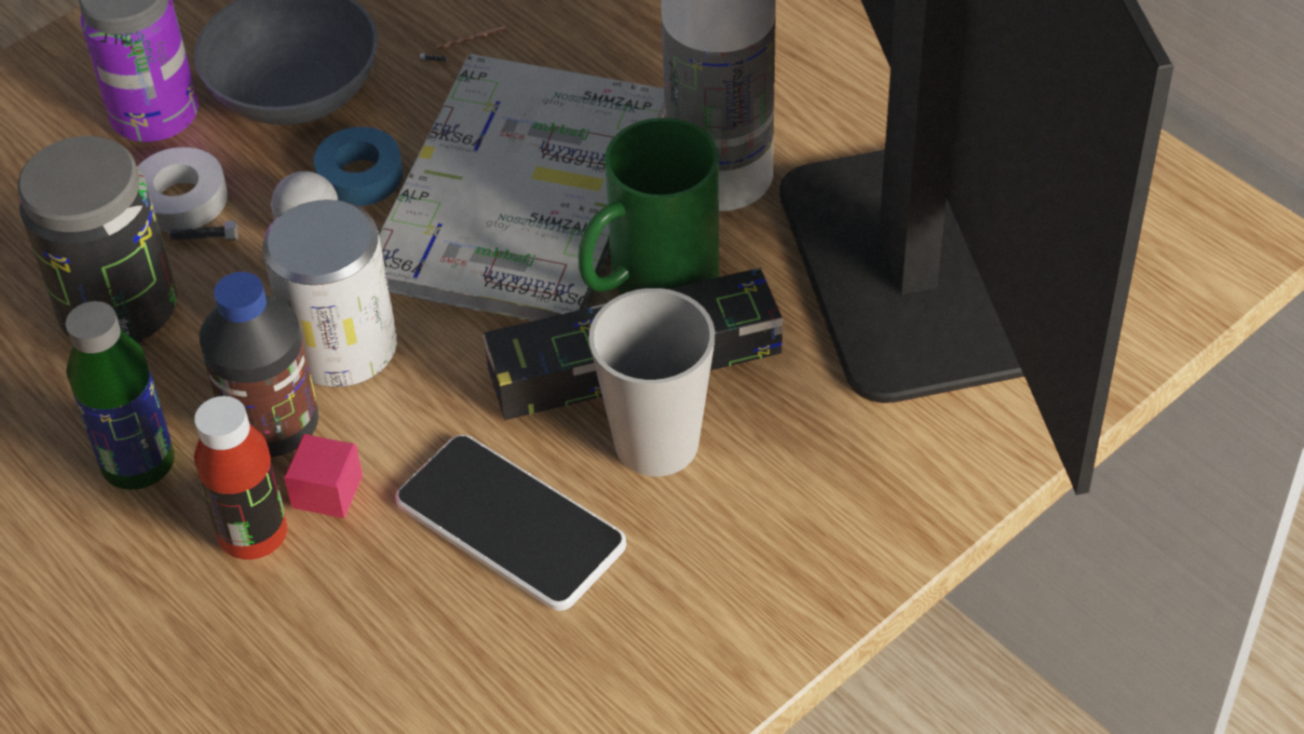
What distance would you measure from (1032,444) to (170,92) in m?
0.662

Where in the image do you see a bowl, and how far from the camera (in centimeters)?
(286, 57), 171.3 centimeters

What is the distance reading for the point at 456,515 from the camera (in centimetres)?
143.1

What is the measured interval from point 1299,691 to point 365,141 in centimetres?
116.5

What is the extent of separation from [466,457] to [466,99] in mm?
325

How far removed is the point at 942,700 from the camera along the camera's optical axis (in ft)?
7.445

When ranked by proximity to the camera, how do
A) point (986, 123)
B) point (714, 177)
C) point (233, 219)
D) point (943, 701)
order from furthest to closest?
1. point (943, 701)
2. point (233, 219)
3. point (714, 177)
4. point (986, 123)

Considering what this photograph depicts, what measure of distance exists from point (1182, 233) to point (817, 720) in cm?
83.8

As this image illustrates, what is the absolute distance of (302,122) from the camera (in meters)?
1.647

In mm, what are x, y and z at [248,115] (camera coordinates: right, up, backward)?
(-290, 180, -1636)

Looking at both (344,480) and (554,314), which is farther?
(554,314)

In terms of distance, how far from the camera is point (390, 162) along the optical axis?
161.8 centimetres

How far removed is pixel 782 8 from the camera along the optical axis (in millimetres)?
1739

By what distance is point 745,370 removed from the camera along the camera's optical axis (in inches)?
59.47

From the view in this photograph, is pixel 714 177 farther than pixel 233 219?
No

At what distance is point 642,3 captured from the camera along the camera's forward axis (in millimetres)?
1747

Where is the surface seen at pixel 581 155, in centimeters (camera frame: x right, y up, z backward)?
(-5.0, 15.1, -162.2)

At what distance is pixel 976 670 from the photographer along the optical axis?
229.1 centimetres

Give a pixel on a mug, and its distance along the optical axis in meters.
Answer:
(657,224), 1.479 meters
